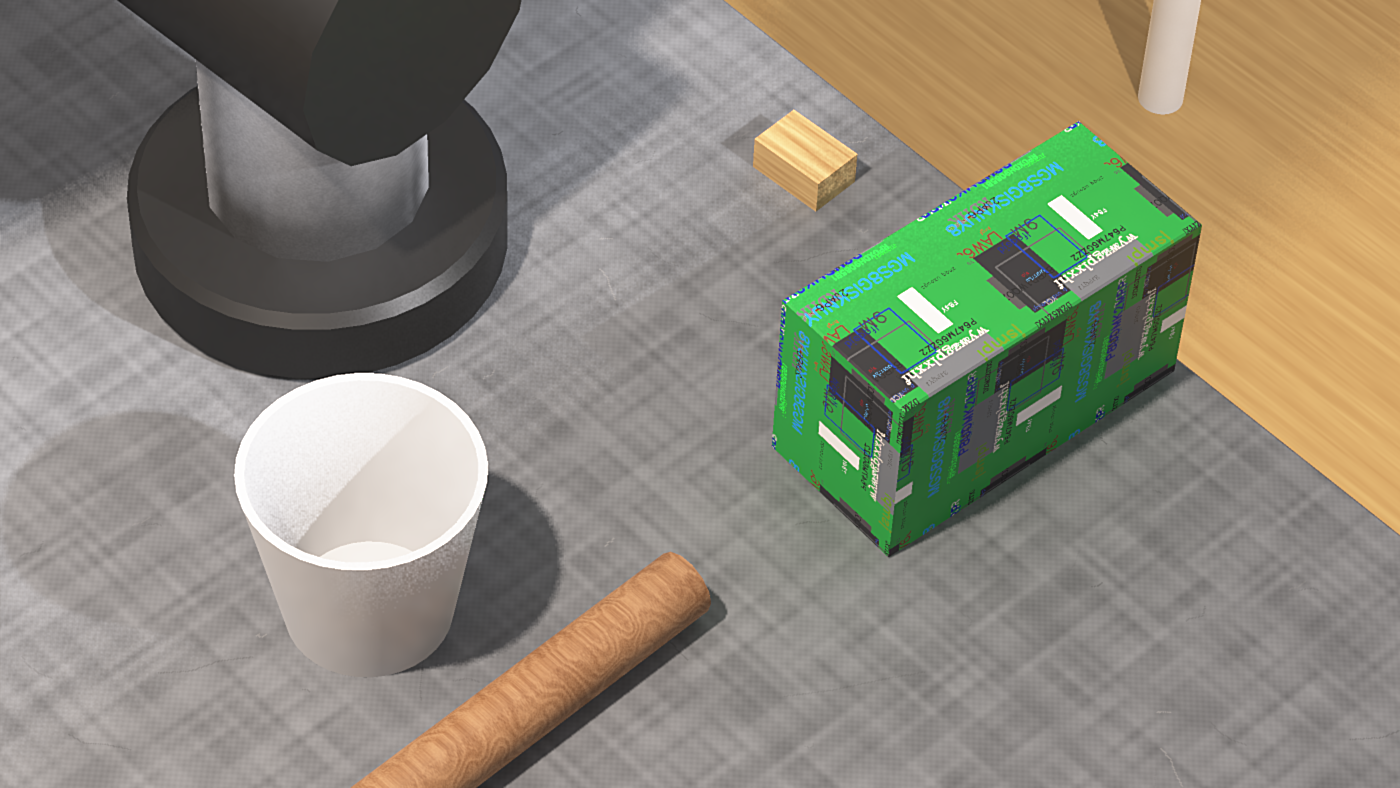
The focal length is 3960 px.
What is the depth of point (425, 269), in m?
1.424
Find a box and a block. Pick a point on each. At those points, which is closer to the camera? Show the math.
Box: pixel (982, 336), depth ≈ 135.1 cm
Block: pixel (804, 160), depth ≈ 149.1 cm
Depths: 135.1 < 149.1
Answer: box
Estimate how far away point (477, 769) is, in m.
1.306
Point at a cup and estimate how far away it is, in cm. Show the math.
Location: (363, 505)
Edges: (326, 378), (429, 654)
Apparent size = sqrt((429 - 326)^2 + (654 - 378)^2) = 295 px
Real size ≈ 10.1 cm
Depth = focal length * real size / apparent size = 3960 * 10.1 / 295 = 135.6 cm
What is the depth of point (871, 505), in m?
1.381
